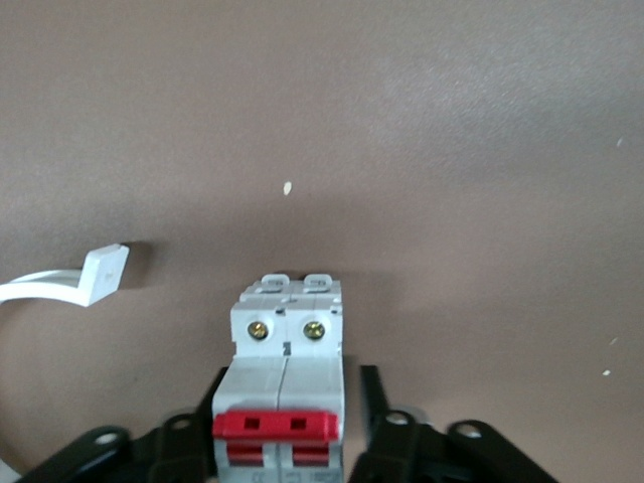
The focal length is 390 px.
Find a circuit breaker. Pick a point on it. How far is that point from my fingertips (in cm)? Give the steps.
Where the fingertips would meet: at (298, 384), depth ≈ 16.4 cm
Circuit breaker: at (285, 377), depth ≈ 11.2 cm
Ahead = object depth - fingertip depth = 11.2 - 16.4 = -5.2 cm
Right of the fingertips ≈ 0.0 cm
Down from the fingertips ≈ -2.1 cm
Distance = √(ahead² + right² + down²) = √((-5.2)² + 0.0² + (-2.1)²) = 5.6 cm
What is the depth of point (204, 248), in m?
0.162
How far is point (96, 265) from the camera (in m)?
0.147
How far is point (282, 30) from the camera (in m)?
0.146
